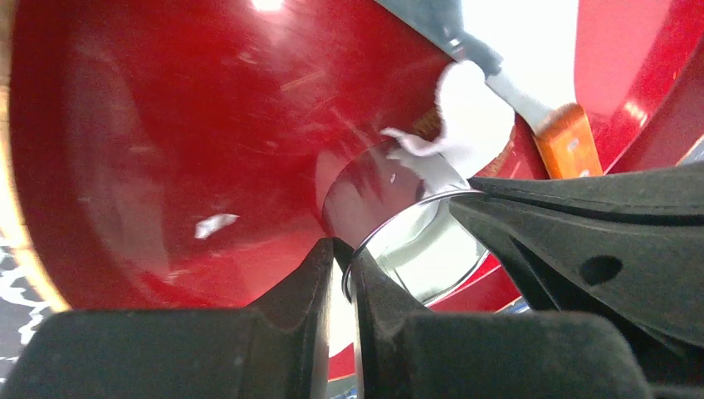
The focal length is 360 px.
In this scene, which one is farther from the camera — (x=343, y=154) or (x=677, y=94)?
(x=677, y=94)

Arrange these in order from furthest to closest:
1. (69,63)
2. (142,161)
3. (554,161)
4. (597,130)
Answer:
(597,130)
(554,161)
(142,161)
(69,63)

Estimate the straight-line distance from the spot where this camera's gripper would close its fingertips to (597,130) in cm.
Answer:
15.9

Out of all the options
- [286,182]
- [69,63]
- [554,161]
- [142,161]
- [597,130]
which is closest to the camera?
[69,63]

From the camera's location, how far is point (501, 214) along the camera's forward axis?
11.8cm

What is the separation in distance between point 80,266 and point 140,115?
0.051 metres

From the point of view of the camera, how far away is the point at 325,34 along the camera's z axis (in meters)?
0.102

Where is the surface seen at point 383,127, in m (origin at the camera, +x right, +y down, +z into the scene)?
(0.014, -0.028, 0.133)

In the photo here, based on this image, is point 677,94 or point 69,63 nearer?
point 69,63

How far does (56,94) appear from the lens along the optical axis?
0.084 metres

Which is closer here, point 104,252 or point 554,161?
point 104,252

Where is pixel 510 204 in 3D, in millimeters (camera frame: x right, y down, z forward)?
(55, 0, 118)

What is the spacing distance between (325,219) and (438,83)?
6.9 cm

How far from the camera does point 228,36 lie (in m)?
0.092

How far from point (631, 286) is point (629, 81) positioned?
16.2cm

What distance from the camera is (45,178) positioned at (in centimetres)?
8.9

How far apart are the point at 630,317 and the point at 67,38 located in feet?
0.419

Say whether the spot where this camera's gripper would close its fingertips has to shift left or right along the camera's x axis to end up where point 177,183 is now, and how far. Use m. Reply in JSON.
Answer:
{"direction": "left", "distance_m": 0.052}

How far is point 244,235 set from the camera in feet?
0.471

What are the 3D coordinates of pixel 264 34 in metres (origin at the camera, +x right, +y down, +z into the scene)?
(-0.022, -0.045, 0.095)

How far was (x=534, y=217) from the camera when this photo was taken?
106mm

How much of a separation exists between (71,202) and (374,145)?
0.327 feet

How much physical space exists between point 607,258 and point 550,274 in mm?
34

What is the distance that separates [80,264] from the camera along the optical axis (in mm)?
109

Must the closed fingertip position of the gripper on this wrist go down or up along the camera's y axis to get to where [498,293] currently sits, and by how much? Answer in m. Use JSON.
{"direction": "down", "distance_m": 0.043}

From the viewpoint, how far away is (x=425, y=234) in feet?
0.556

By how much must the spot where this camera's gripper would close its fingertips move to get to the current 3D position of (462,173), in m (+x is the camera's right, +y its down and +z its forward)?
(0.056, -0.031, 0.013)
